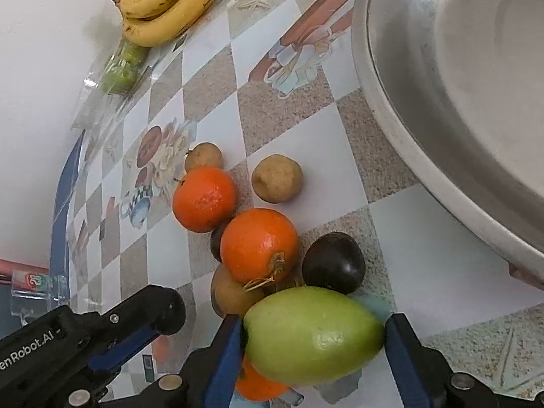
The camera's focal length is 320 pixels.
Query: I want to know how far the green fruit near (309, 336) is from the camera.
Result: From the viewpoint of this photo, the green fruit near (309, 336) is 106 millimeters away.
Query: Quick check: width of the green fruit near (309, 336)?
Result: From the image, the width of the green fruit near (309, 336) is estimated at 51 millimeters.
